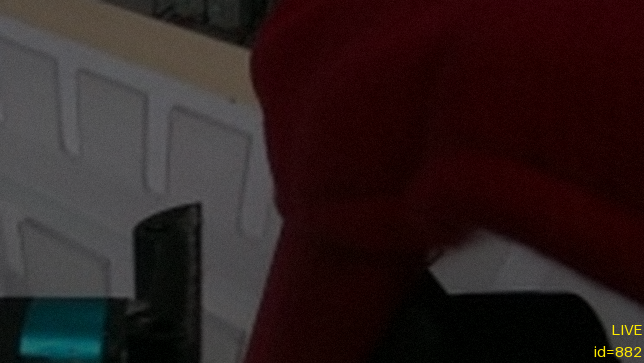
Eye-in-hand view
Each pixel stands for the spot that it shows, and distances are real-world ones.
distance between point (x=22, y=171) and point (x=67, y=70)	63 mm
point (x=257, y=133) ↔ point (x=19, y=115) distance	106 mm
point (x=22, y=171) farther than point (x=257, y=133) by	67 mm
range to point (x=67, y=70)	247 mm
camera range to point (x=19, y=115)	271 mm
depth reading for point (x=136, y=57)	415 mm
